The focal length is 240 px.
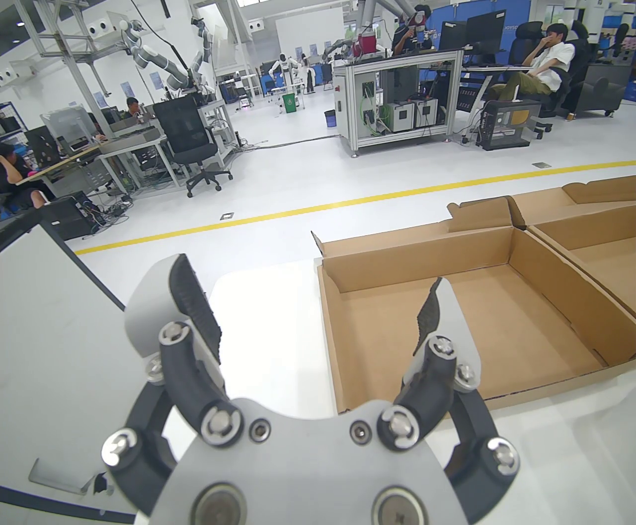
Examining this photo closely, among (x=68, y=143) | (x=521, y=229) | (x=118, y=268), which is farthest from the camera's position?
(x=68, y=143)

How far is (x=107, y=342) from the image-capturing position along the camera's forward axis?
0.48 meters

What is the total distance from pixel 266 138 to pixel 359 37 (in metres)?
2.13

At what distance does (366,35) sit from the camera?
239.7cm

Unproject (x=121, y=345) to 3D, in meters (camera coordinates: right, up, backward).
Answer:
(-0.419, -0.177, -0.509)

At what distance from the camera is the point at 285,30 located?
4920 mm

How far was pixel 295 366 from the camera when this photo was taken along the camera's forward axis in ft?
1.07

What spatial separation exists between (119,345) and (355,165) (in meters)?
2.69

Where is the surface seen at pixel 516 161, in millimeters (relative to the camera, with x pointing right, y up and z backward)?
(1959, 989, -2137)

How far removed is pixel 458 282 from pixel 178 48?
4.74 m

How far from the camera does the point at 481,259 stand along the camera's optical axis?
381 mm

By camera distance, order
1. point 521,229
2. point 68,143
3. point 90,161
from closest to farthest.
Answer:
point 521,229 → point 68,143 → point 90,161

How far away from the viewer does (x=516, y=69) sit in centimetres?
230.2

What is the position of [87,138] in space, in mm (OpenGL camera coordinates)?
(-2958, 1693, -2932)

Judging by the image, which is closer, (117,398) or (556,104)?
(117,398)

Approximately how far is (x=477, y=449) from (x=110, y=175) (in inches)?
178.71

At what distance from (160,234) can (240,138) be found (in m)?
2.71

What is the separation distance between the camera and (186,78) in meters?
2.83

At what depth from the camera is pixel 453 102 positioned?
8.469 feet

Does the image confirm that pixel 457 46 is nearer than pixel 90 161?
Yes

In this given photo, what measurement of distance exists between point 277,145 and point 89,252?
283.8 centimetres

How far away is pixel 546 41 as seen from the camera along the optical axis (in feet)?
7.72
